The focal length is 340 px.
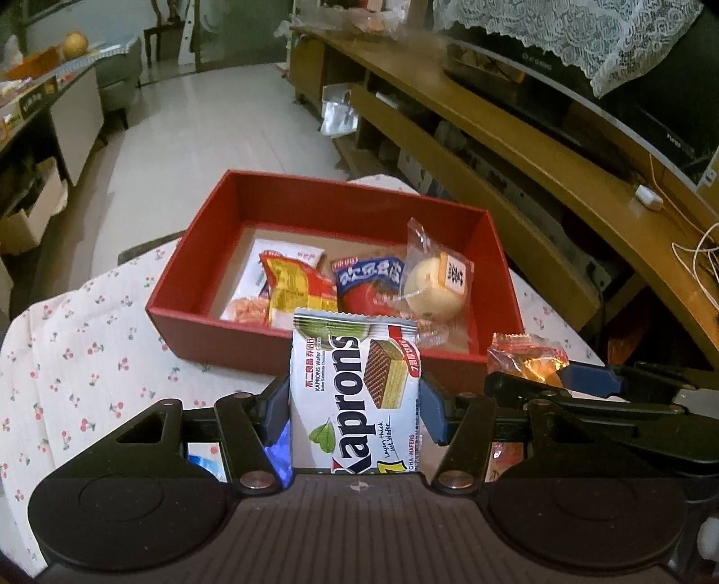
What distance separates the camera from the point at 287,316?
0.252 metres

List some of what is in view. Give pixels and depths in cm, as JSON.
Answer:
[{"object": "red box", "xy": [252, 216], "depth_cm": 36.3}]

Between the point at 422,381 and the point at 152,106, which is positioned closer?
the point at 422,381

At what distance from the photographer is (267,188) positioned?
33.3 centimetres

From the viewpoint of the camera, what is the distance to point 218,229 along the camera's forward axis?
30.9cm

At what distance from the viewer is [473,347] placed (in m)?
0.309

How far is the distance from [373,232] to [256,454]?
326 millimetres

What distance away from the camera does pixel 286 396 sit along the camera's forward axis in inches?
5.08

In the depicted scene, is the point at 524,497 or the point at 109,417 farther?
the point at 109,417

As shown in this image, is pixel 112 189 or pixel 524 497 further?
pixel 112 189

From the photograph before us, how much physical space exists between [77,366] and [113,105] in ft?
4.692

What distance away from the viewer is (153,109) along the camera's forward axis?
4.205 feet

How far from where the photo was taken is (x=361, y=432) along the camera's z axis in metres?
0.131

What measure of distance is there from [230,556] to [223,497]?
0.015 m

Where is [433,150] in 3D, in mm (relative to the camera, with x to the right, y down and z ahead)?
(121, -256, 513)

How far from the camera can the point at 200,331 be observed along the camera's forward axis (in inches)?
8.51

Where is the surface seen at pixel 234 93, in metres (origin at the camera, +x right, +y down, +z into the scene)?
(-0.670, -1.115, 1.439)

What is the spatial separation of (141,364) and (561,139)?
0.649 metres
